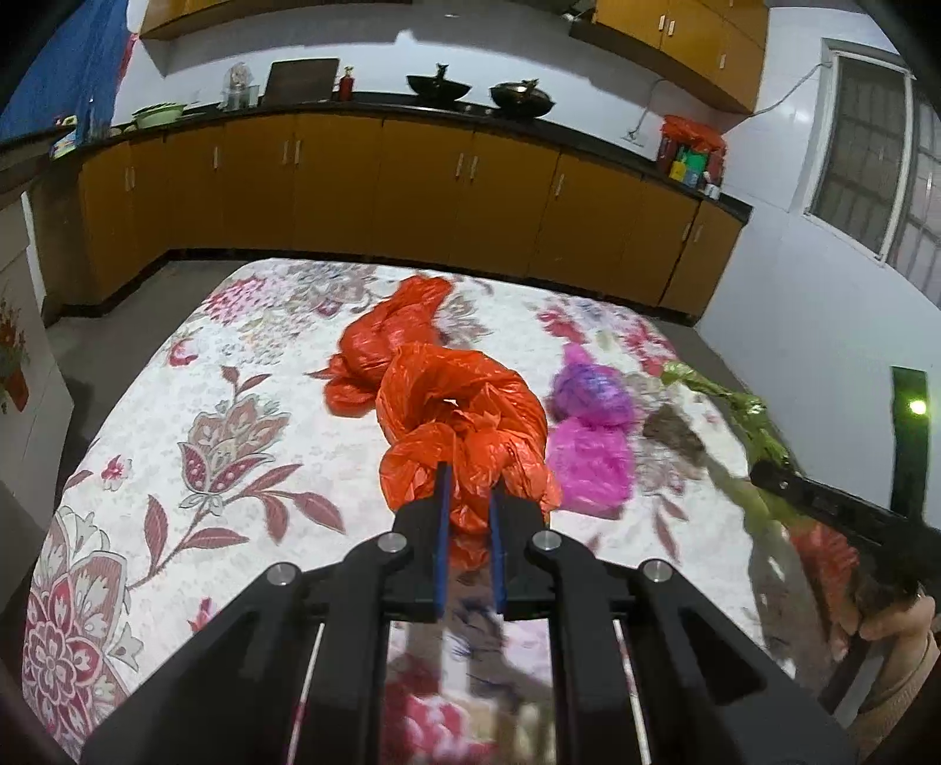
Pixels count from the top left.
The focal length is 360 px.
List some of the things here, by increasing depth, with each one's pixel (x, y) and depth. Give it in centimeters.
pink plastic bag: [593, 467]; 20.2 cm
pink plastic bag: [594, 393]; 23.2 cm
wooden cabinet: [188, 189]; 115.2 cm
wooden cabinet: [257, 162]; 116.5 cm
wooden cabinet: [336, 158]; 122.4 cm
wooden cabinet: [423, 166]; 129.6 cm
wooden cabinet: [506, 182]; 136.2 cm
wooden cabinet: [591, 207]; 144.0 cm
wooden cabinet: [661, 221]; 147.2 cm
wooden cabinet: [708, 248]; 155.3 cm

